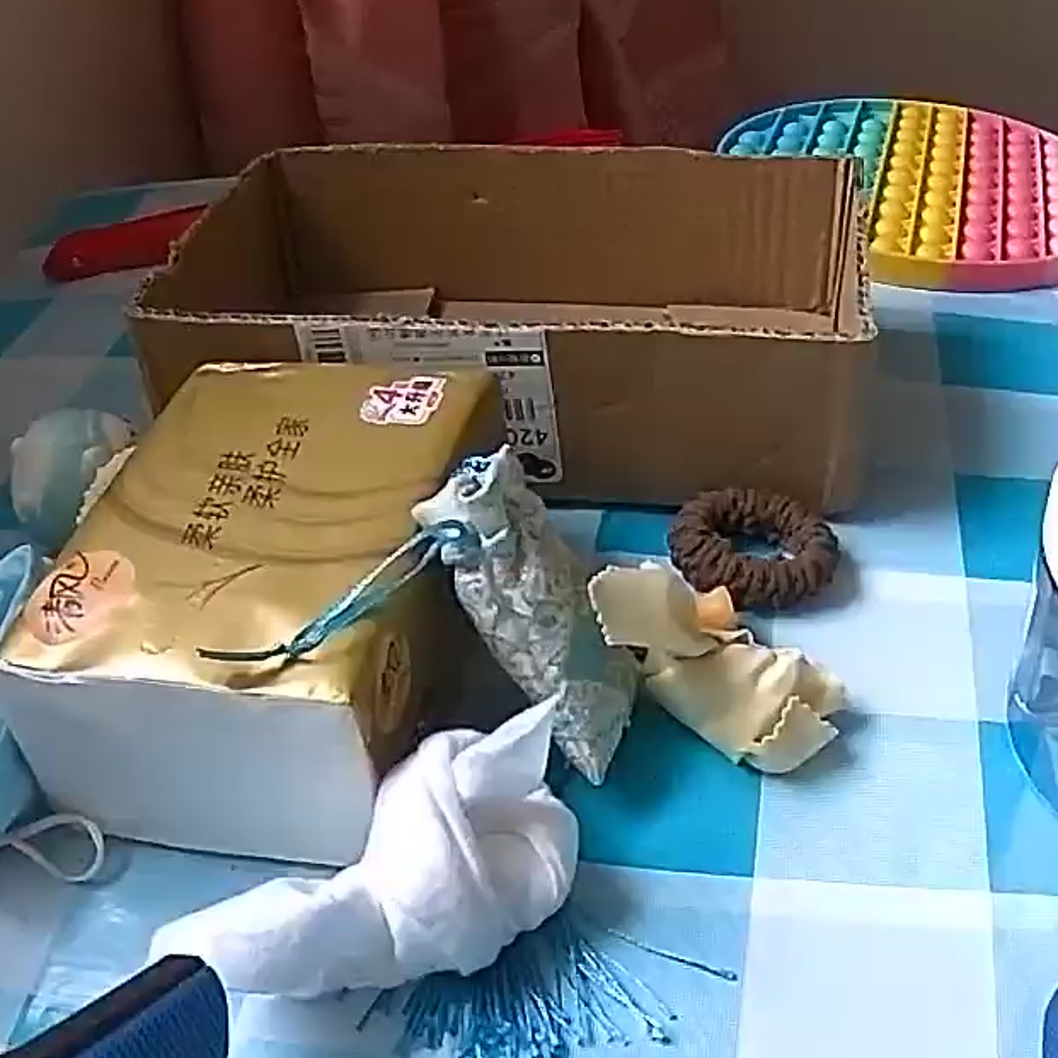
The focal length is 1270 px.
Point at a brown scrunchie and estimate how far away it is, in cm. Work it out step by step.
Pixel: (752, 546)
Endpoints: (680, 510), (831, 585)
Apparent size = sqrt((831 - 680)^2 + (585 - 510)^2) = 169 px
True size ≈ 4.9 cm
Distance = focal length * true size / apparent size = 1270 * 4.9 / 169 = 36.8 cm
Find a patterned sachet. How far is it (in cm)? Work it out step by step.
Pixel: (540, 632)
Endpoints: (445, 484), (629, 721)
Apparent size = sqrt((629 - 445)^2 + (721 - 484)^2) = 300 px
True size ≈ 7.2 cm
Distance = focal length * true size / apparent size = 1270 * 7.2 / 300 = 30.5 cm
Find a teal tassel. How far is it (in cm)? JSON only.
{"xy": [540, 997], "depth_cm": 27.4}
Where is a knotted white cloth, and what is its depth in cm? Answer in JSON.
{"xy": [443, 859], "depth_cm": 25.6}
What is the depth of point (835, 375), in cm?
34.9
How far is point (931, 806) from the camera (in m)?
0.311
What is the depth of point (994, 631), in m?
0.355
